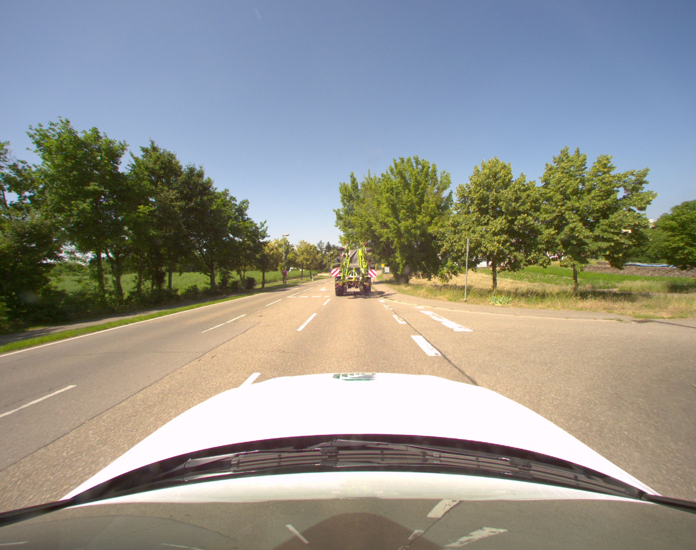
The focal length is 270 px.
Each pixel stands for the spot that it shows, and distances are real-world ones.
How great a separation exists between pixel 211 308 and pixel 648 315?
55.1 feet

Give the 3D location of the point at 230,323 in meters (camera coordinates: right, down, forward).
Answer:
(-3.65, 1.48, 8.33)

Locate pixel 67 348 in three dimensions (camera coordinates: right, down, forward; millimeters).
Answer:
(-6086, 1566, 5882)

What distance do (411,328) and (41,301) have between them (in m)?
15.8

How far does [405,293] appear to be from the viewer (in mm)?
16090

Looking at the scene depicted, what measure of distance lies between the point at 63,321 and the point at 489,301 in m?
19.7

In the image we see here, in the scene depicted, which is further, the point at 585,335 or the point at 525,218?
the point at 525,218

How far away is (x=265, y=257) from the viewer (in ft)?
119

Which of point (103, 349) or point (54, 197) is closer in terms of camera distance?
point (103, 349)

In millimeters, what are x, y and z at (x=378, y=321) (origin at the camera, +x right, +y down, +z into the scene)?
(904, 1386, 8006)

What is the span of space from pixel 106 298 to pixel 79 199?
5.34 metres

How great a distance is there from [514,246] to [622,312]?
33.9 feet

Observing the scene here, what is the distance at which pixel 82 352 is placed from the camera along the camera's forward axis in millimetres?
5473

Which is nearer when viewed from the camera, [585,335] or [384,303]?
[585,335]

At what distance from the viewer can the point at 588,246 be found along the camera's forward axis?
14.7 m

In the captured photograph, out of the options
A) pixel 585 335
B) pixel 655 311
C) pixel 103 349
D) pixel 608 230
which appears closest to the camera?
pixel 103 349

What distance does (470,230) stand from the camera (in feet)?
58.5

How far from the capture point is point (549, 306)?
11.2 meters

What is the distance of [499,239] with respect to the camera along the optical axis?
50.6ft

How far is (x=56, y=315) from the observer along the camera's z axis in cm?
1204

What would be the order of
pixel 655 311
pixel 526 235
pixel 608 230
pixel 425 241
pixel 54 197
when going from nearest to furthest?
pixel 655 311 → pixel 54 197 → pixel 608 230 → pixel 526 235 → pixel 425 241

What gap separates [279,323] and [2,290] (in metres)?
12.6

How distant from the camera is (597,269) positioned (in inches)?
1958
